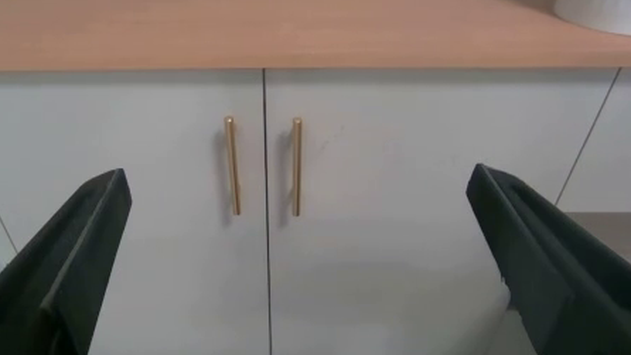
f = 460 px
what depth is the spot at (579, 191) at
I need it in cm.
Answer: Estimated at 65.4 centimetres.
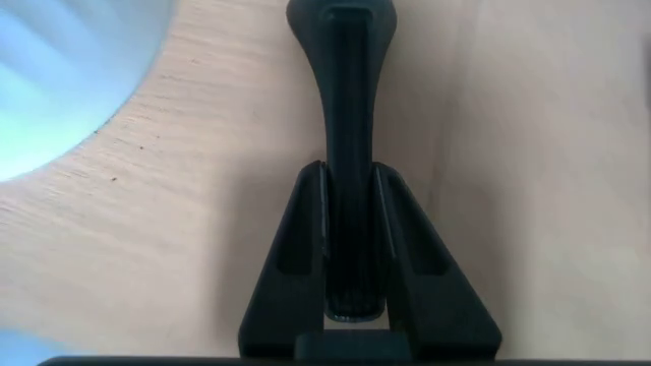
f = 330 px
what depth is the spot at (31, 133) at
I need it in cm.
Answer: Estimated at 13.8 centimetres.
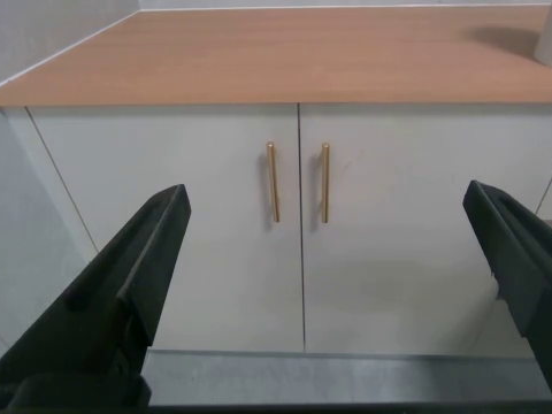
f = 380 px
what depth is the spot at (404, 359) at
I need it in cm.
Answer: Estimated at 99.7 centimetres.
